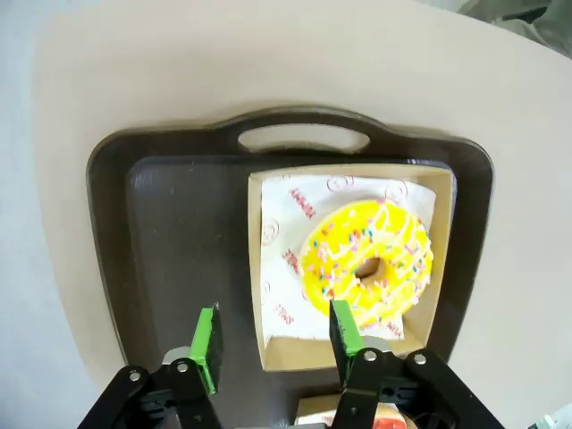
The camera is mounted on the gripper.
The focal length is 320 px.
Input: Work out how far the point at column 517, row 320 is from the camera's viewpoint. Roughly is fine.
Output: Approx. 29 centimetres
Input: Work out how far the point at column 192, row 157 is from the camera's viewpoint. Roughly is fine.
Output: Approx. 21 centimetres
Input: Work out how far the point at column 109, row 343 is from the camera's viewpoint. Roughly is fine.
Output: Approx. 25 centimetres
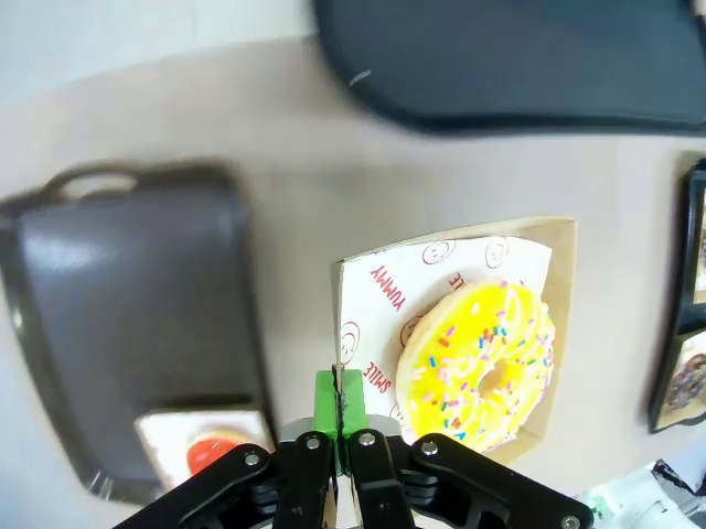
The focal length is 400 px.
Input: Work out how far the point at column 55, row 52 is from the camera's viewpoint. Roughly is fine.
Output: Approx. 27 centimetres
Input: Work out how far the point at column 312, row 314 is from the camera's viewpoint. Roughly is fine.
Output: Approx. 36 centimetres
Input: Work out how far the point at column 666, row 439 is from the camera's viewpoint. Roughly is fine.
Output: Approx. 47 centimetres
